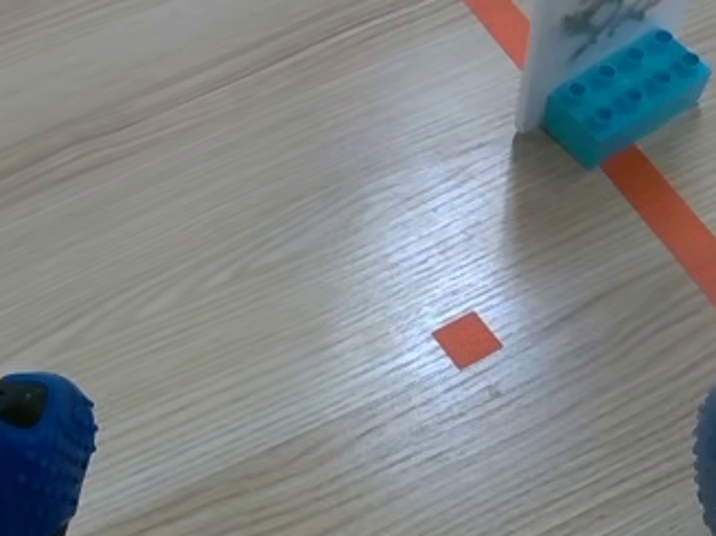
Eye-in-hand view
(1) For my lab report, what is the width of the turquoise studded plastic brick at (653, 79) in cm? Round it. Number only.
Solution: 4
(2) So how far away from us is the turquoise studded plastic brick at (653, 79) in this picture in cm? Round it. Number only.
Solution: 36
